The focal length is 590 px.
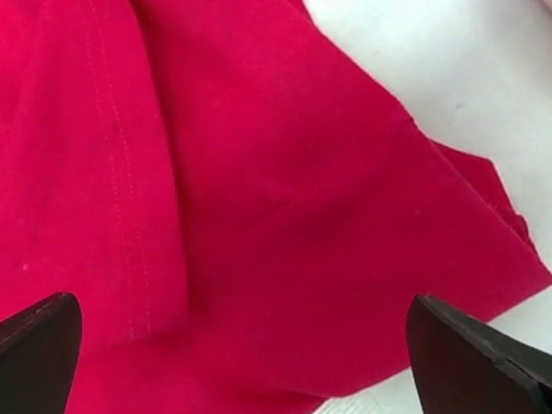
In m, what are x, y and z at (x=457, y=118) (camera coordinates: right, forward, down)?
(0.071, 0.235, -0.034)

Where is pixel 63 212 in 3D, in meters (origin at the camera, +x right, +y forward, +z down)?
(-0.081, 0.220, 0.002)

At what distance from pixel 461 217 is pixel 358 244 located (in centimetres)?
3.9

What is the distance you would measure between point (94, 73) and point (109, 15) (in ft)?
0.07

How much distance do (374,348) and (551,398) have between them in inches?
5.83

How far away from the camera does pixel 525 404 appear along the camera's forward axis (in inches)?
3.35

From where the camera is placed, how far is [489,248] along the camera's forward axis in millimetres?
216

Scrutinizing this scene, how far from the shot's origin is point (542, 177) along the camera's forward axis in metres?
0.24

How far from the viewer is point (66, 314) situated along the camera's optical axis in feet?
0.45

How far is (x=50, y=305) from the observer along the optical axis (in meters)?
0.13

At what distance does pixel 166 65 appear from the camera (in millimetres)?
224

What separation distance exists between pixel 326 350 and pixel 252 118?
93 millimetres

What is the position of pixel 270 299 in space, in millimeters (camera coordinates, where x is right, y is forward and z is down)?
(-2, 224, 35)

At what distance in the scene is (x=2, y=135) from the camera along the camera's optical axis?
0.22m

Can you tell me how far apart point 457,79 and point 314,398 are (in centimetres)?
13.5

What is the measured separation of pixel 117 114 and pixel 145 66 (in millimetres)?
21

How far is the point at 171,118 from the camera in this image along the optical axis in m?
0.22

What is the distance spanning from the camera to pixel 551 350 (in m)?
0.24
